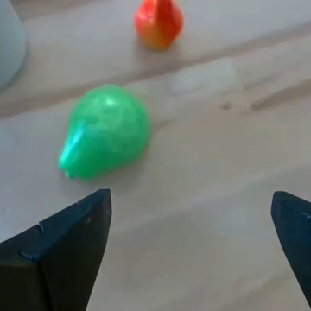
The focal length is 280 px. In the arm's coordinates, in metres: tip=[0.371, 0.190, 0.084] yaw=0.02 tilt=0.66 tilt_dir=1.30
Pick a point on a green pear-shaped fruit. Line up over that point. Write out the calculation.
Green pear-shaped fruit: at (104, 132)
Going straight down, the gripper lands at: (158, 217)
Gap right in the image ≈ -0.035 m
Gap up in the image ≈ 0.046 m
Image right, in the arm's axes = (cos(yaw), sin(yaw)) = (cos(0.02), sin(0.02)) = (1.000, 0.020)
Image up, in the arm's axes = (-sin(yaw), cos(yaw)) = (-0.020, 1.000)
Move = gap right × image right + gap up × image up = -0.035 × (1.000, 0.020) + 0.046 × (-0.020, 1.000) = (-0.036, 0.045) m
Goal = tip + move = (0.371, 0.190) + (-0.036, 0.045) = (0.335, 0.235) m
Distance to move = √((-0.036)² + 0.045²) = 0.058 m
Lined up to begin with (within 0.02 m)? 0.058 ≥ 0.02, so no
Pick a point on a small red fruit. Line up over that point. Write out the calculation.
Small red fruit: at (159, 23)
Going straight down, the gripper lands at: (158, 217)
Gap right in the image ≈ -0.007 m
Gap up in the image ≈ 0.112 m
Image right, in the arm's axes = (cos(yaw), sin(yaw)) = (cos(0.02), sin(0.02)) = (1.000, 0.020)
Image up, in the arm's axes = (-sin(yaw), cos(yaw)) = (-0.020, 1.000)
Move = gap right × image right + gap up × image up = -0.007 × (1.000, 0.020) + 0.112 × (-0.020, 1.000) = (-0.009, 0.112) m
Goal = tip + move = (0.371, 0.190) + (-0.009, 0.112) = (0.362, 0.302) m
Distance to move = √((-0.009)² + 0.112²) = 0.112 m
Lined up to begin with (within 0.02 m)? 0.112 ≥ 0.02, so no
